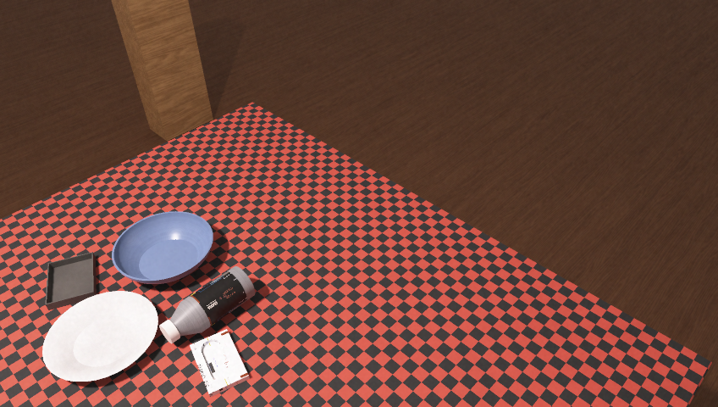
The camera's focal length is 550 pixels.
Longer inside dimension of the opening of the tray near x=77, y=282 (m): 0.086
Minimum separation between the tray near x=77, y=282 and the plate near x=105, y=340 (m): 0.018
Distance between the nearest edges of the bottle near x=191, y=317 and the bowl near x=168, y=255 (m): 0.042
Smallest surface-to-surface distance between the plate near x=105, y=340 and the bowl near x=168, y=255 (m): 0.016
